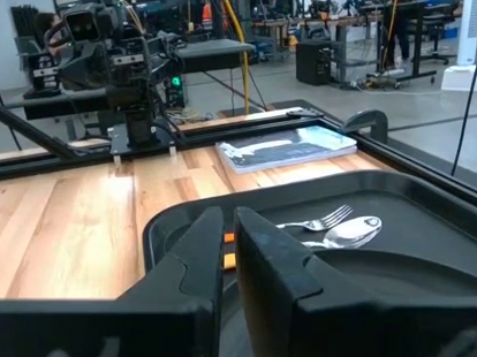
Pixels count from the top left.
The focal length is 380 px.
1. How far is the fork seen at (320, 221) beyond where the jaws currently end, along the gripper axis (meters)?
0.288 meters from the fingertips.
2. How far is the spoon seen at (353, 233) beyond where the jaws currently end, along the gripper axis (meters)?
0.259 meters from the fingertips.
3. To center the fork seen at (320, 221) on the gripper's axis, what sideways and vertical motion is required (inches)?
In the end effector's frame, pointing the fingers straight at the fork seen at (320, 221) calls for a shift of 5.3 inches to the right and 6.7 inches down.
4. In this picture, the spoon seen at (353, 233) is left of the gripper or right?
Right, as far as I can tell.
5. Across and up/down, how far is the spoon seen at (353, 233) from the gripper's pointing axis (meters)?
The gripper should go 0.161 meters to the right and 0.167 meters down.
